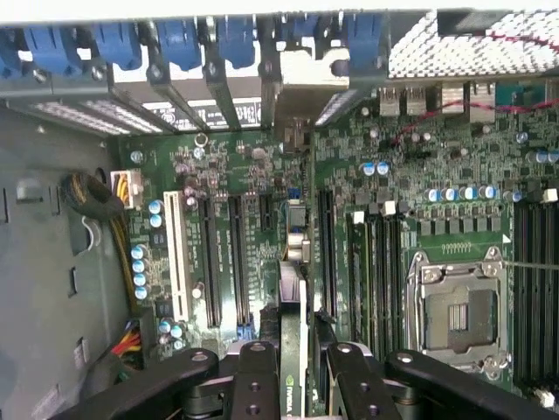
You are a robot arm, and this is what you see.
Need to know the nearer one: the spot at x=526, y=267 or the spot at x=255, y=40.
the spot at x=255, y=40

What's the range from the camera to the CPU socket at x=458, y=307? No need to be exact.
about 0.25 m

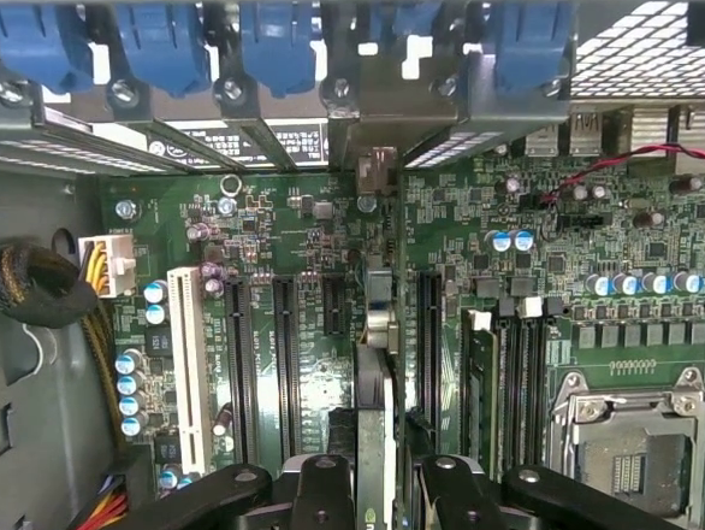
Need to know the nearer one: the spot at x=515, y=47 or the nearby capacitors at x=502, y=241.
the spot at x=515, y=47

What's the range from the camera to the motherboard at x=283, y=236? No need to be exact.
about 0.20 m

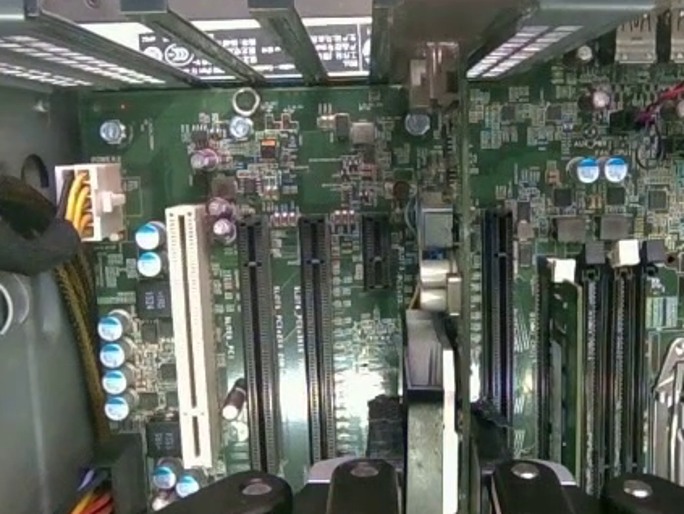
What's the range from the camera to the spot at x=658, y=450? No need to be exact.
about 0.22 m

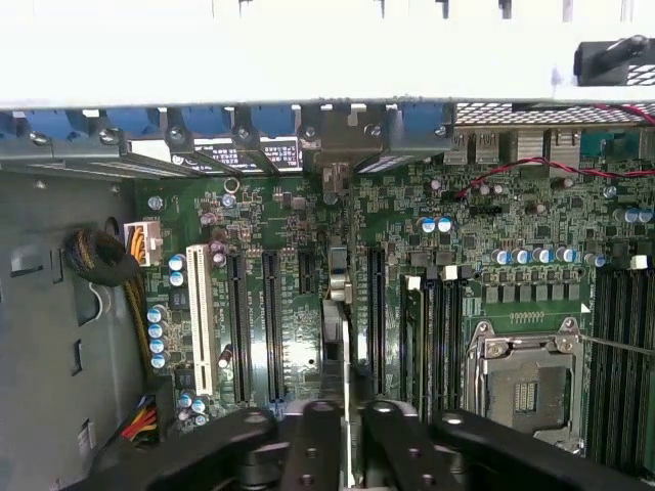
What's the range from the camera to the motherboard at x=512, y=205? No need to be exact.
about 0.24 m

